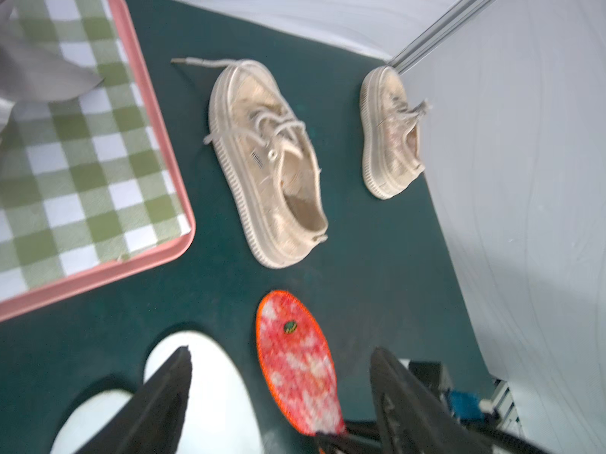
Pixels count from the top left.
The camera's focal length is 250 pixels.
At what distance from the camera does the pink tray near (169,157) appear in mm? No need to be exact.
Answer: 261 mm
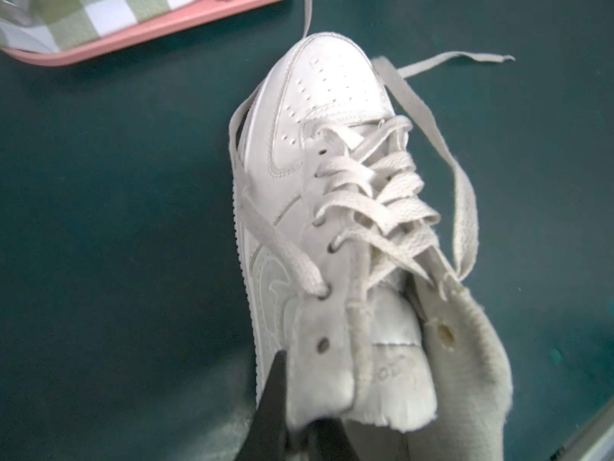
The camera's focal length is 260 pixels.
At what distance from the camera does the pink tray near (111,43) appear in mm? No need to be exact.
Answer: 154 mm
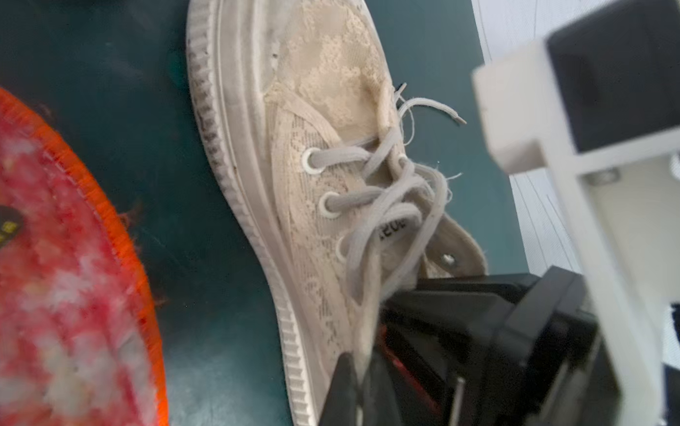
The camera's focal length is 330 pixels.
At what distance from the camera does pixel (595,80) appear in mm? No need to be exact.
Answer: 67 mm
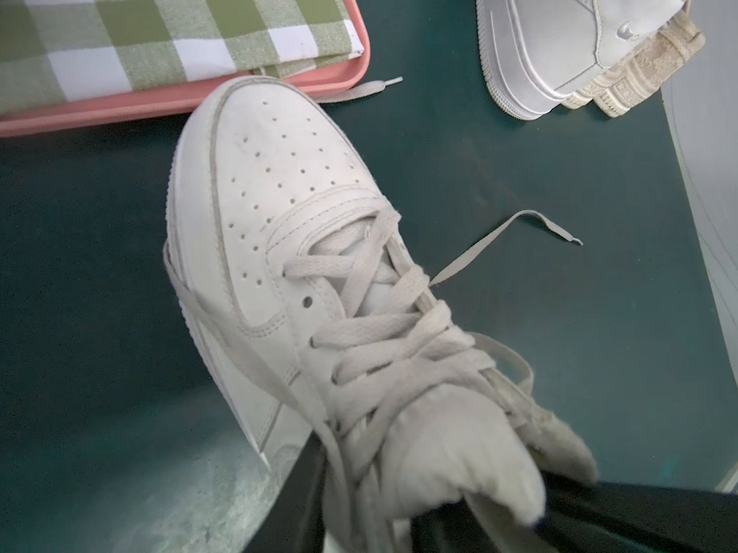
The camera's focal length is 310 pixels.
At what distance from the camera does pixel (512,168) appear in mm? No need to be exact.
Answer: 259 mm
